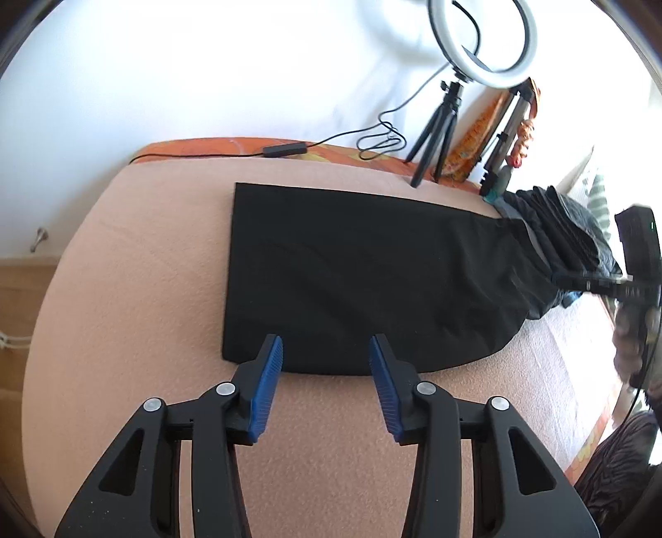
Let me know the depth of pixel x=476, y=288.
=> approx. 25.3 cm
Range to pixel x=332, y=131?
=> approx. 42.7 cm
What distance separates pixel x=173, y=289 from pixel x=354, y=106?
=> approx. 42.0 cm
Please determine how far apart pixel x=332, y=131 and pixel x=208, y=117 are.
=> approx. 23.3 cm
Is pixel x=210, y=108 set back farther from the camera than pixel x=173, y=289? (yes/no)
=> yes
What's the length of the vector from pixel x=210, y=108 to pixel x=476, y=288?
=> approx. 48.9 cm
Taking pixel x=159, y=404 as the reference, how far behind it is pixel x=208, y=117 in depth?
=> approx. 29.1 cm
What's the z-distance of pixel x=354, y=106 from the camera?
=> approx. 39.0 cm
